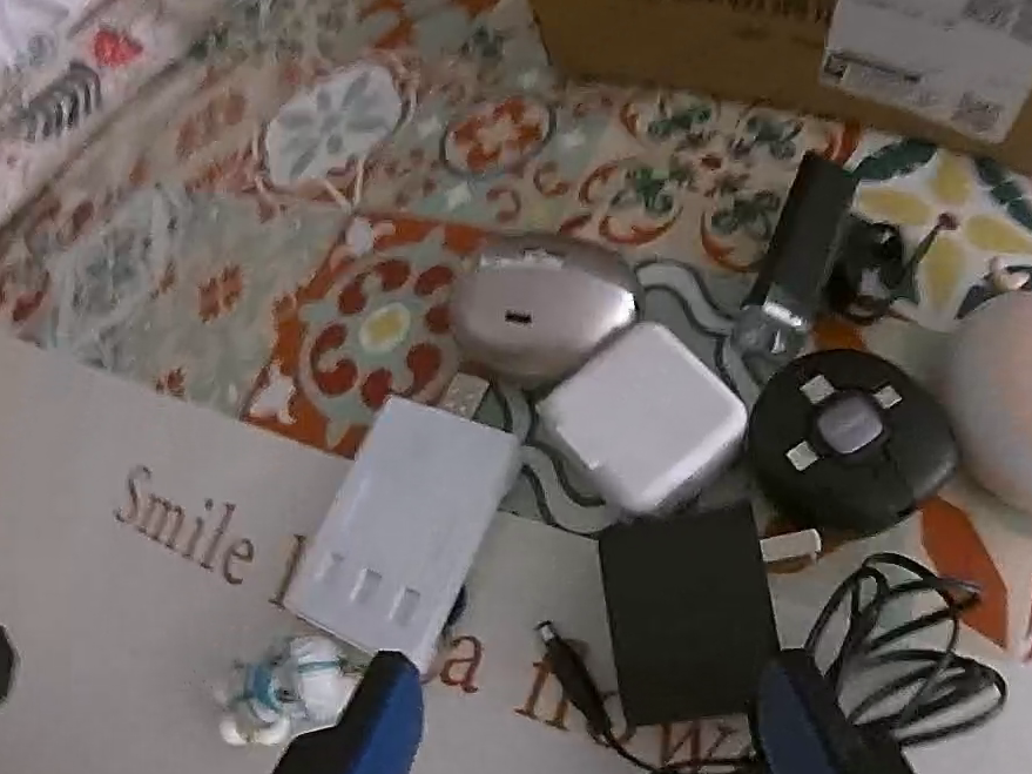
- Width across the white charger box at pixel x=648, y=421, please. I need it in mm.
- 44 mm
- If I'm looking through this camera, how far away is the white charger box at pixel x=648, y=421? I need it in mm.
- 193 mm
